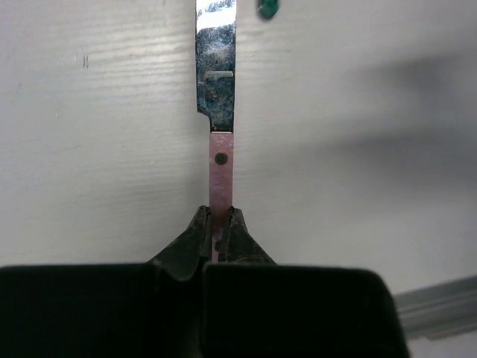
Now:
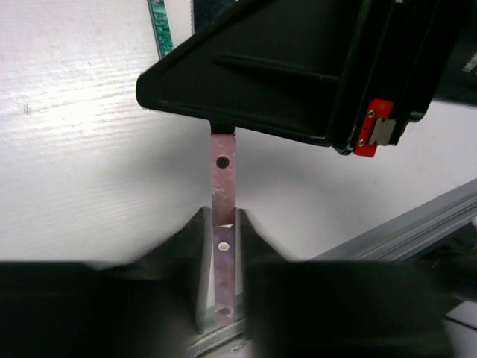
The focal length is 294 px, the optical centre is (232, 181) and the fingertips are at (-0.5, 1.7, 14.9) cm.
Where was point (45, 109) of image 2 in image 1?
[106, 62]
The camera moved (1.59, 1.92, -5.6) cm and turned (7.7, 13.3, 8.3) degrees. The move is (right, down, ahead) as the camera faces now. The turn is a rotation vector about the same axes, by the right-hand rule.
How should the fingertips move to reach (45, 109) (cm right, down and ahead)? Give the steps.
Same point in image 1: (106, 62)
Lens distortion: small
Without the rotation = (106, 62) rotated by (-7.7, -13.3, -8.3) degrees = (7, 118)
Disparity in x = 7 − 45 = -38 px
Pixels from centre = 7 − 232 = -225 px
Depth = (focal length × move right − pixels from centre × move ahead) / disparity = (294 × 1.59 − (-225) × (-5.6)) / (-38) = (467.46 − 1260) / (-38) = -792.54 / (-38) = 20.9 cm
Right of the camera ≈ -13.6 cm
Down from the camera ≈ -5.2 cm
From the fingertips = (right, down, depth) − fingertips = (-13.6, -5.2, 20.9) − (-0.5, 1.7, 14.9) = (-13.1, -6.9, 6.0) cm
Between the fingers? no
